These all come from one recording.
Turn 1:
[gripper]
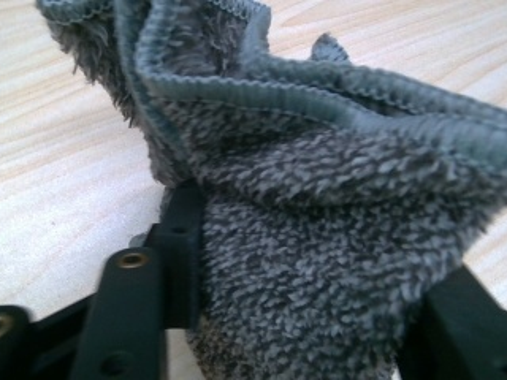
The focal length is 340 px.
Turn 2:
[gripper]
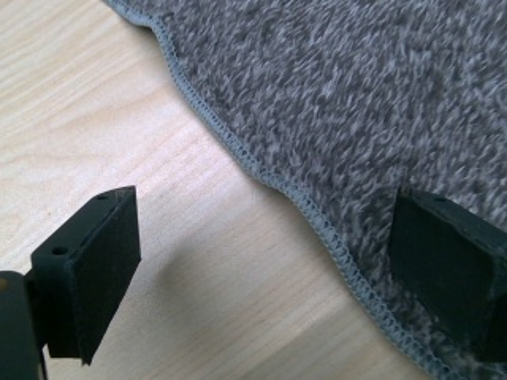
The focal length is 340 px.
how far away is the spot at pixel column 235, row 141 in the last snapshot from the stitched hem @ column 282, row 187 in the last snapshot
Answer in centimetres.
It comes to 2.5 centimetres.
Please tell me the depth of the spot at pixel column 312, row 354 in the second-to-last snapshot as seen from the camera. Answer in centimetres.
I'd say 6.5 centimetres.
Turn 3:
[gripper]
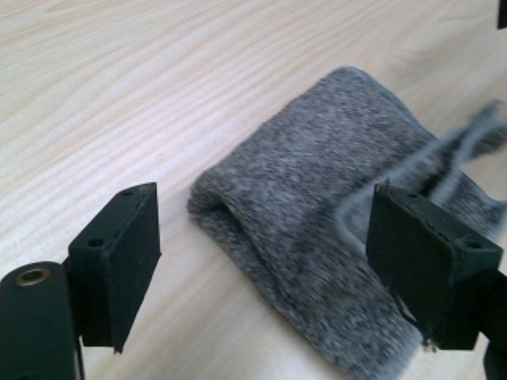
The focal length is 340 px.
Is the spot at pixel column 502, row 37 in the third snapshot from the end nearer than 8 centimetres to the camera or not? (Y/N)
N
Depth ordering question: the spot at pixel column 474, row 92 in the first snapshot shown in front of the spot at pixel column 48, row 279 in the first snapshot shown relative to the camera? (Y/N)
N
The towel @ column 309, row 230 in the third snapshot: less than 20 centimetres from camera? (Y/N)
Y
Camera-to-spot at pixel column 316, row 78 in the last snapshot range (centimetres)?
Roughly 25.0 centimetres from the viewpoint.
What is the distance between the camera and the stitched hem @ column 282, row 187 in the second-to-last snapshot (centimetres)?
The stitched hem @ column 282, row 187 in the second-to-last snapshot sits about 11.2 centimetres away.
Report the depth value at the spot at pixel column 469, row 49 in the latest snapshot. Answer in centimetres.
The depth is 31.3 centimetres.
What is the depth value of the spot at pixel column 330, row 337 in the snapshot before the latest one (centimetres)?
That's 10.0 centimetres.
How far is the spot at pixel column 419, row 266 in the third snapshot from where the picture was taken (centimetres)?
Close to 8.2 centimetres.
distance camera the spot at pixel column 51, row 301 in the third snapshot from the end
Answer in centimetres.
Approximately 11.2 centimetres.
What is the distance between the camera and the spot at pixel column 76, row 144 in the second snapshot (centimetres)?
I'd estimate 12.9 centimetres.
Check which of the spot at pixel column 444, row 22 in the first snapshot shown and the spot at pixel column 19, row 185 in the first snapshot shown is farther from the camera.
The farther one is the spot at pixel column 444, row 22 in the first snapshot shown.
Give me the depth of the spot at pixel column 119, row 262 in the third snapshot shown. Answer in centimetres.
Roughly 7.2 centimetres from the viewpoint.
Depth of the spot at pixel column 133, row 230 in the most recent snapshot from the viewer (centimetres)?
8.0 centimetres, roughly.
